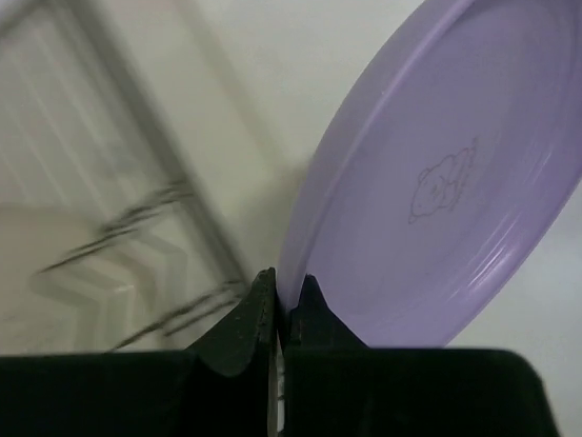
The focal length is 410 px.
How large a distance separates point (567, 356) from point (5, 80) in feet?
1.903

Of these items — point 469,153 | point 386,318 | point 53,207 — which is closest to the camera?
point 469,153

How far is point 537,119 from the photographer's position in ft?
0.631

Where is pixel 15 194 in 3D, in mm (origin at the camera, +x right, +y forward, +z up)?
(-272, 418, 24)

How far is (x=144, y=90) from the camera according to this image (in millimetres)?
381

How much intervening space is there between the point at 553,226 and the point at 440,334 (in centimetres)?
18.8

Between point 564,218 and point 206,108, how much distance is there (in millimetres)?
324

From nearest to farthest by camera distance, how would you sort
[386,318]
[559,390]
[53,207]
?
[386,318]
[559,390]
[53,207]

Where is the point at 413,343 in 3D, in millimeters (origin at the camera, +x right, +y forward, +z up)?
(66, 219, -68)

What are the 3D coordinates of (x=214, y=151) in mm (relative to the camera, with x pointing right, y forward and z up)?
(-69, 379, 61)

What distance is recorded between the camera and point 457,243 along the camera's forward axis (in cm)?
22.0

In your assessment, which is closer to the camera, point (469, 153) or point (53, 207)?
point (469, 153)

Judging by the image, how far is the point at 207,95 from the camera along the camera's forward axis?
37.9 centimetres

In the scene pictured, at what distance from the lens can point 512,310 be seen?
35.1cm

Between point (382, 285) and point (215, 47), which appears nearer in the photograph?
point (382, 285)

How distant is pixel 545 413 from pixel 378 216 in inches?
5.79

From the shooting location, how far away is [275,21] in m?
0.366

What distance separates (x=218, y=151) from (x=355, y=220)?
0.785ft

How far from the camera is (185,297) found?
39.3 cm

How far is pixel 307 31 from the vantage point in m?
0.361

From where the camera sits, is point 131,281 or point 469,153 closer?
point 469,153

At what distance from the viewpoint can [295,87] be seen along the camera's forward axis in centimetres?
36.9

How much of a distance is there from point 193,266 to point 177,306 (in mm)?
44
